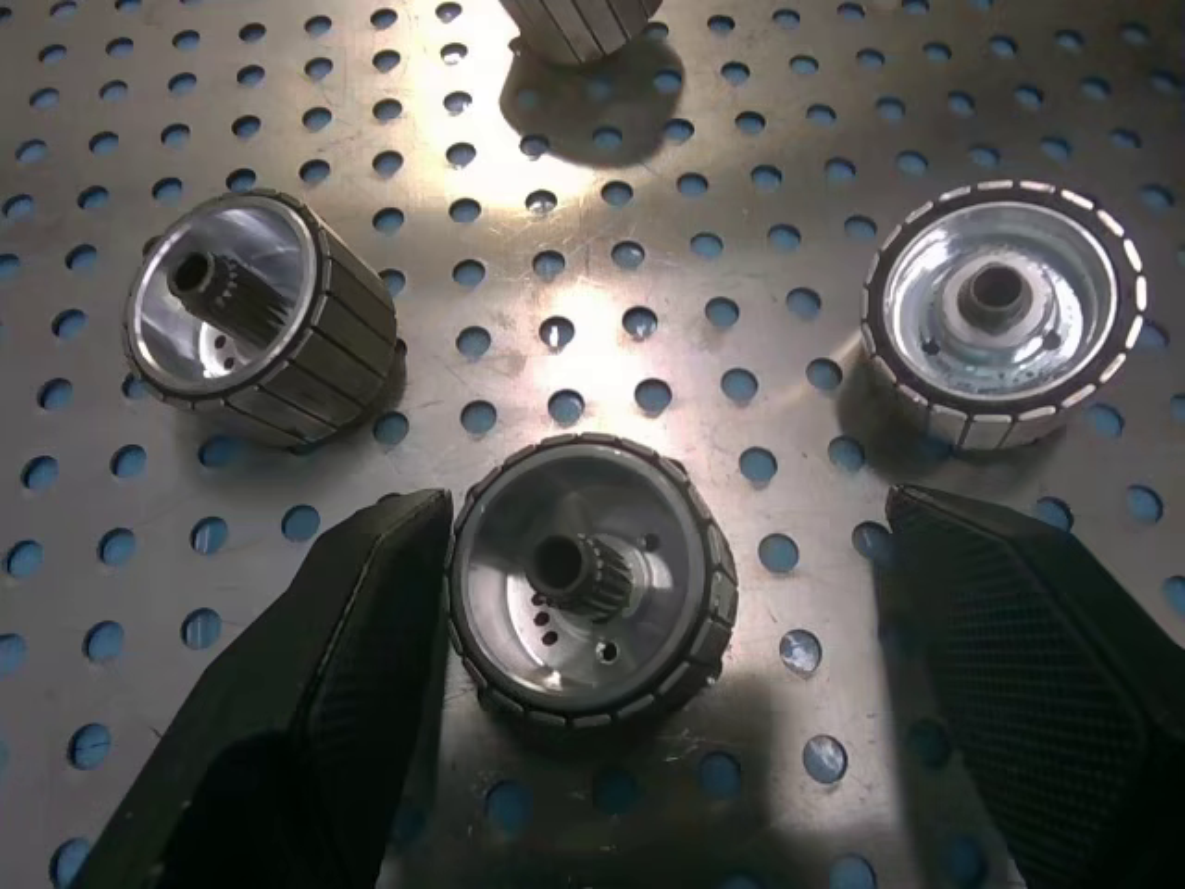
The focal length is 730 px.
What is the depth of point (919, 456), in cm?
11.6
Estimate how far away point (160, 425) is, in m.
0.13
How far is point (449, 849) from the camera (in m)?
0.10
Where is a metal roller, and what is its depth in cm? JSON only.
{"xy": [256, 325], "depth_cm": 10.9}
